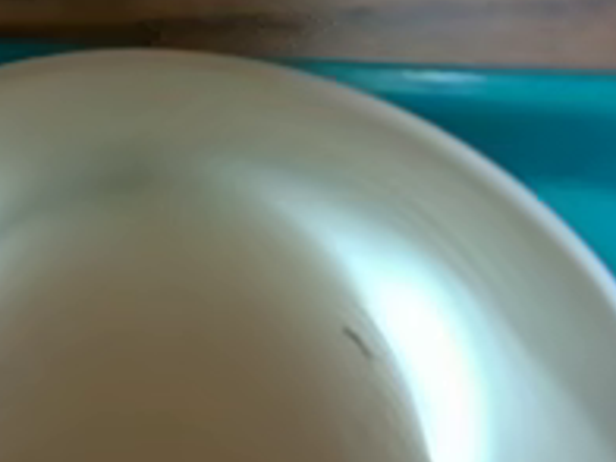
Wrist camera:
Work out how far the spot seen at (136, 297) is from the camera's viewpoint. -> ~9.1 centimeters.
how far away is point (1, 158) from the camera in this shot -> ~10.3 centimeters.
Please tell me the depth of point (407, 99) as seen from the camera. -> ~14.0 centimeters.
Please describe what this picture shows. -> The picture is a blurry close-up of a glossy, pale round dish with a small dark mark inside it, resting on a teal surface with brown wood visible behind.
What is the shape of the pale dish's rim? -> Curved, apparently circular
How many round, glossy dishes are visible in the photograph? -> There is one round, glossy dish visible.
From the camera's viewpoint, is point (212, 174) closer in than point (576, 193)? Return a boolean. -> True
